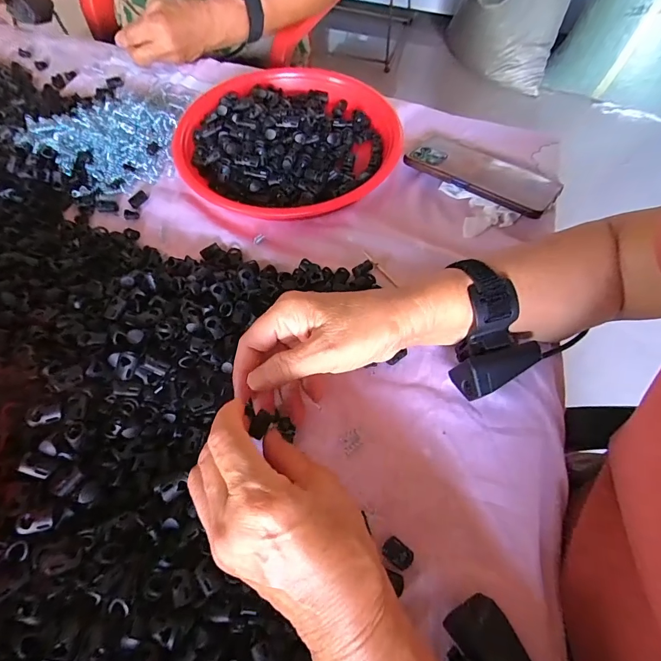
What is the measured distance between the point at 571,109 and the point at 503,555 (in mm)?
1609

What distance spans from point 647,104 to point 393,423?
5.199ft

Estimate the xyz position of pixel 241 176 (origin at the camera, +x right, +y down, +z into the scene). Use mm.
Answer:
(-98, -170, 419)

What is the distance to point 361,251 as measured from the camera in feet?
1.260

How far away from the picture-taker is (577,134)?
4.514ft

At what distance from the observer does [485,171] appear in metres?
0.420

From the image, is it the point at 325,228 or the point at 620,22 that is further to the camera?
the point at 620,22

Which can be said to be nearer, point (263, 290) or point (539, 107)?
point (263, 290)

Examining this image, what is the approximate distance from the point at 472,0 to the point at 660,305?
137.0 centimetres

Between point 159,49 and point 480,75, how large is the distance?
1.211 meters

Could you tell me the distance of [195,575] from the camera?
0.792 ft

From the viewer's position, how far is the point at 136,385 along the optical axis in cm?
28.1

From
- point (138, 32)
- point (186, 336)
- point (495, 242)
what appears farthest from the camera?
point (138, 32)

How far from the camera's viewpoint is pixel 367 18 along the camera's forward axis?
1627 mm

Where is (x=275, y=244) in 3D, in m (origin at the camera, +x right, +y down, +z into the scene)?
(-0.057, -0.089, 0.391)

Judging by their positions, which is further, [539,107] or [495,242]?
[539,107]

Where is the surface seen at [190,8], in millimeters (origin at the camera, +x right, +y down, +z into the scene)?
(-187, -431, 507)

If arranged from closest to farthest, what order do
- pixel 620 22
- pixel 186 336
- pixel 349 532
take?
pixel 349 532, pixel 186 336, pixel 620 22

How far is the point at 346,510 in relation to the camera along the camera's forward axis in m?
0.218

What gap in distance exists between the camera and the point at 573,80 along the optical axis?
4.227 ft

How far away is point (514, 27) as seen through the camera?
1.229 metres

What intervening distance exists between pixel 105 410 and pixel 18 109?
0.423m

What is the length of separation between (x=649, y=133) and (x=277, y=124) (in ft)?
4.938
